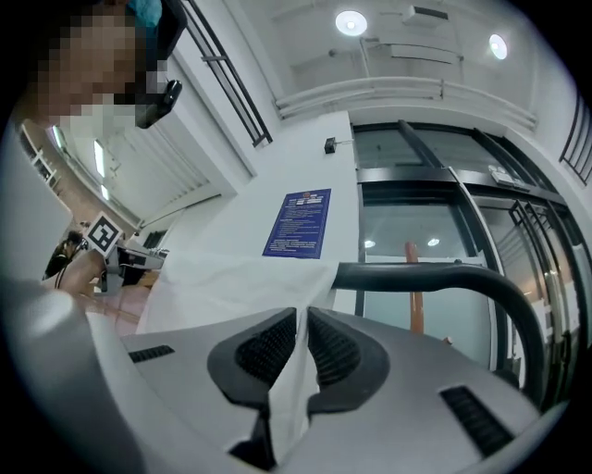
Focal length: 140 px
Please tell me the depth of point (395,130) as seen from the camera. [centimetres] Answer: 199.8
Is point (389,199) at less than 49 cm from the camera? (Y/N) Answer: N
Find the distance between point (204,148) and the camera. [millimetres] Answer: 905
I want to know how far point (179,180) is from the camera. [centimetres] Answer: 163.7
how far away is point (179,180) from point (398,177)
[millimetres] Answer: 2759
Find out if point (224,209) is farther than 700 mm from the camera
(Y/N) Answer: Y
